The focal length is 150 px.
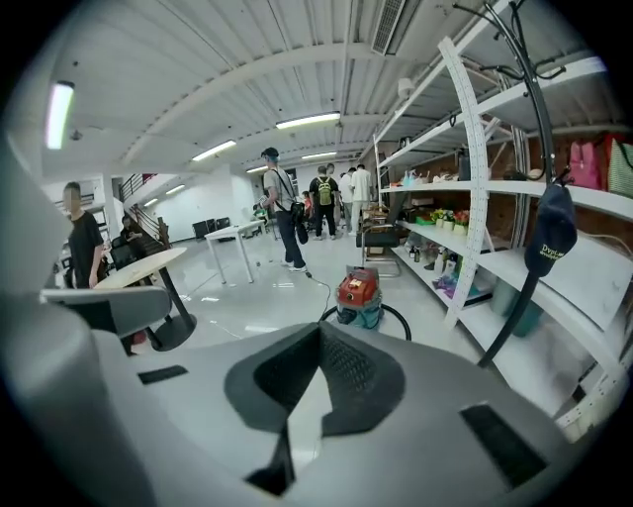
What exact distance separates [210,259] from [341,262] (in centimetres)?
335.2

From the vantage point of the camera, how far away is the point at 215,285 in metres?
2.04

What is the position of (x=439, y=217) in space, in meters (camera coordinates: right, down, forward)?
(1.291, -0.338, 1.316)

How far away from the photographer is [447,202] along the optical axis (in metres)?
1.52

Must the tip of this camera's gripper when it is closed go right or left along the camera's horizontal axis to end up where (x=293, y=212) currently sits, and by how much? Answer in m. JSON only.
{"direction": "left", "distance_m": 0.330}

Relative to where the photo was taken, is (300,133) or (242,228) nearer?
(242,228)

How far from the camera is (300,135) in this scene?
3.76 m

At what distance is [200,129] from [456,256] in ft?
15.81

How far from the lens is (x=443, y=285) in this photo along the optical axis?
1055 millimetres

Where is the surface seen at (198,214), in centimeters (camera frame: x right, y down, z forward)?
(-511.2, -148.1, 528.7)

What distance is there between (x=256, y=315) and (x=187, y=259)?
4.17 meters

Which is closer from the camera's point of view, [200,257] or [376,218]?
[376,218]

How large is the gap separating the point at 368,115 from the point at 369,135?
1.43 m

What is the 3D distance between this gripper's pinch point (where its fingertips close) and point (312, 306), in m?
1.43

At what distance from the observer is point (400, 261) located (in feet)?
6.77

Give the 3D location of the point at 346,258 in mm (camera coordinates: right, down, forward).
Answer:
(474, 163, 2456)

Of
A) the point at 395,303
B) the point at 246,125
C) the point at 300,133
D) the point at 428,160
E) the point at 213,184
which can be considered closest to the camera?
the point at 395,303

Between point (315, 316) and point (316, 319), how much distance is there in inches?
1.66

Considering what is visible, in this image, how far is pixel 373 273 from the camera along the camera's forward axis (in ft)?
3.49

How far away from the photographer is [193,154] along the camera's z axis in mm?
3092

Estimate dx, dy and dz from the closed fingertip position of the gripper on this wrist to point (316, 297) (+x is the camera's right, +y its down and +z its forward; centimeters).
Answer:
(-0.6, 46.9, 145.7)

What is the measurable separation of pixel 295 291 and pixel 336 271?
0.66 meters

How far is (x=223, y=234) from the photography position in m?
1.82

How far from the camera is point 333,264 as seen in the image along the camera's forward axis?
2.29 m

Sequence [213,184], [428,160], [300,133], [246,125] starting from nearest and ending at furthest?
[428,160]
[246,125]
[300,133]
[213,184]

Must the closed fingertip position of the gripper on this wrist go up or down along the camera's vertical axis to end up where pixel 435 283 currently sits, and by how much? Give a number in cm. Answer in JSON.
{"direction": "down", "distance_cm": 26.4}

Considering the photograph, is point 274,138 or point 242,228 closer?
point 242,228
